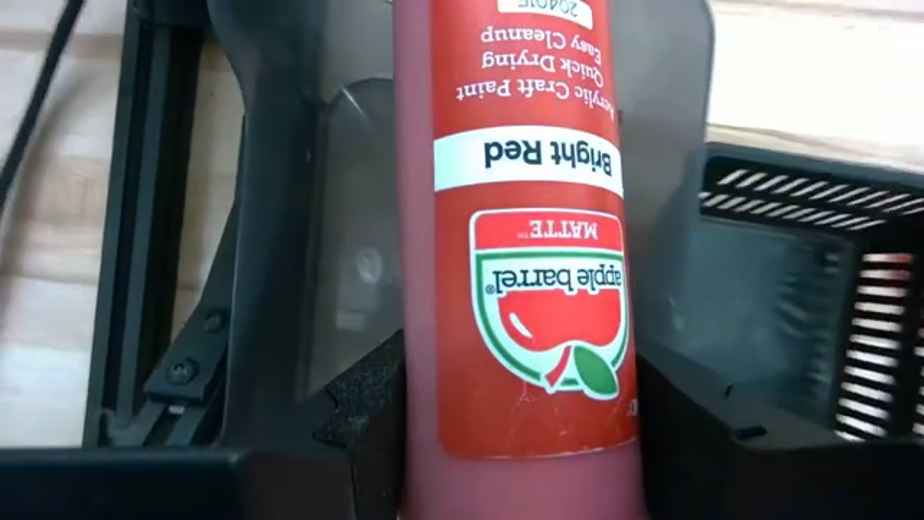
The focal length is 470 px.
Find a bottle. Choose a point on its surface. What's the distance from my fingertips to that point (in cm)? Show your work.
Where the fingertips would meet: pixel (509, 346), depth ≈ 11.0 cm
Bottle: pixel (524, 405), depth ≈ 6.8 cm
Forward = object depth − fingertip depth = 6.8 − 11.0 = -4.2 cm
Right of the fingertips ≈ -0.2 cm
Down from the fingertips ≈ 0.1 cm
Straight-line distance = √(forward² + right² + down²) = √((-4.2)² + (-0.2)² + 0.1²) = 4.2 cm
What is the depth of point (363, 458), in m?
0.063
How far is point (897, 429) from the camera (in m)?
0.175
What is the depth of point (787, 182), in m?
0.158
